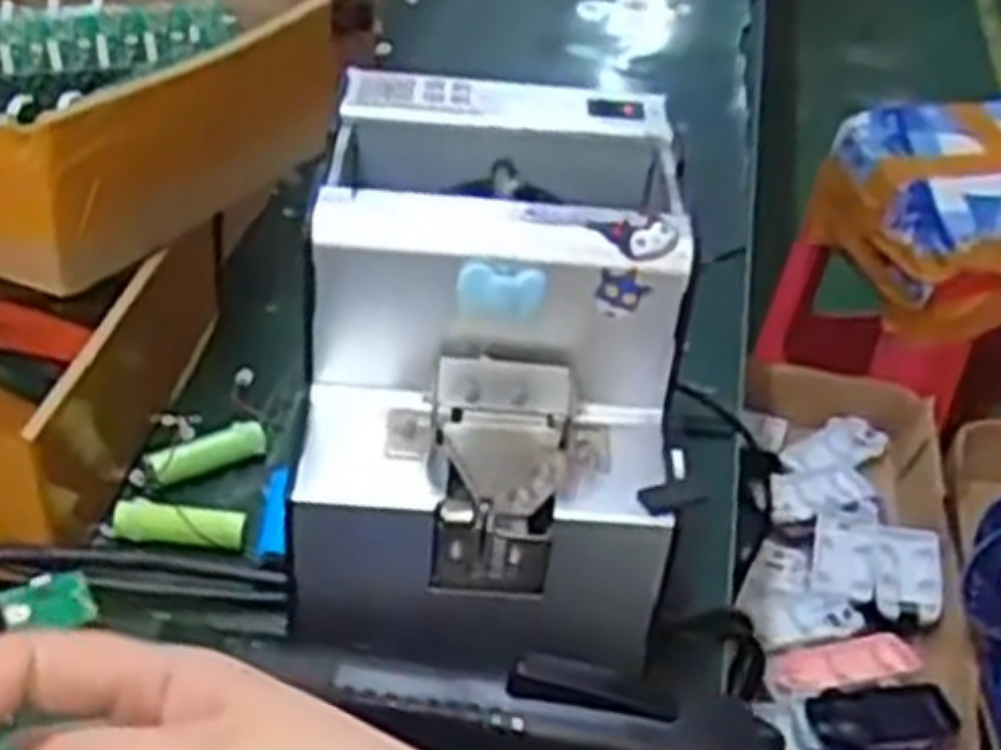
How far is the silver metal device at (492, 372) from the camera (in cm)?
48.2
